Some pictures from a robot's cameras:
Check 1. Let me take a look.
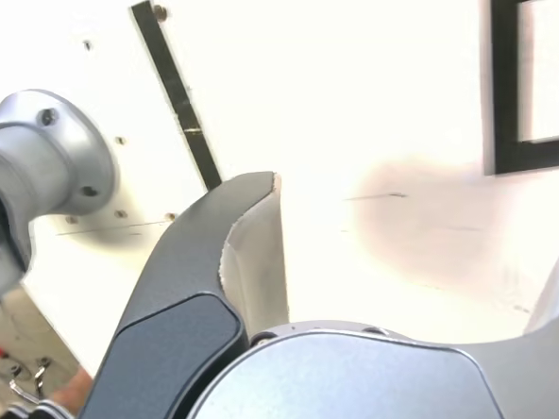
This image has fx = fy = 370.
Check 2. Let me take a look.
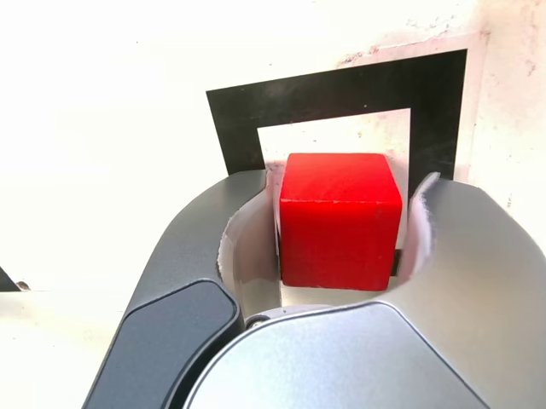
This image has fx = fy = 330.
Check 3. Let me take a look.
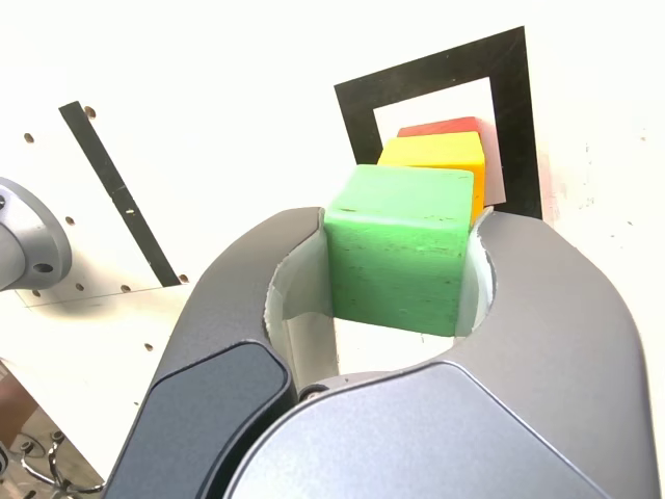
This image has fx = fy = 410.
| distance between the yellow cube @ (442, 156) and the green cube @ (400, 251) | 68 millimetres |
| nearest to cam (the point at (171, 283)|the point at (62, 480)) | The point at (171, 283) |
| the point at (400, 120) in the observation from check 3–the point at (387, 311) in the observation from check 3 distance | 144 millimetres |
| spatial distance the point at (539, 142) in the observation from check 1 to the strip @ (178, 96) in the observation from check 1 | 218 millimetres |
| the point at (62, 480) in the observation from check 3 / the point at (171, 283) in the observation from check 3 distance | 2455 millimetres |
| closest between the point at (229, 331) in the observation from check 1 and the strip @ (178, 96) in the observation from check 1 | The point at (229, 331) in the observation from check 1 |
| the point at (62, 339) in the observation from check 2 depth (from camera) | 254 millimetres |
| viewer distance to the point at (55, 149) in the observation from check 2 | 161 millimetres |
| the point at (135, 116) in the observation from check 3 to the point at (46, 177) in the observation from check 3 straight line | 105 millimetres |
